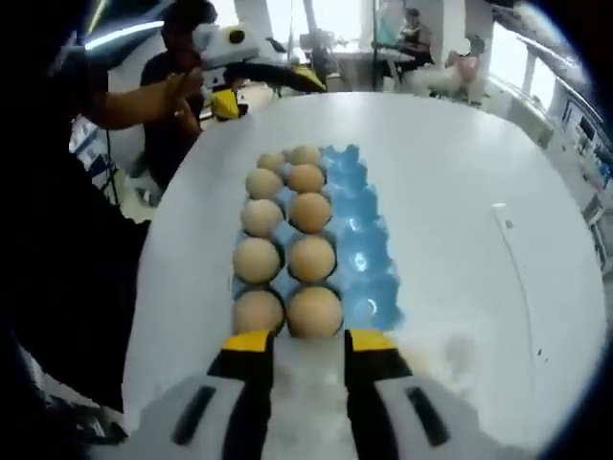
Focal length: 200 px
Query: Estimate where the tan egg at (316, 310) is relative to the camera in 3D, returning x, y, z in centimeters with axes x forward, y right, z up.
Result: (13.4, 0.5, -5.2)
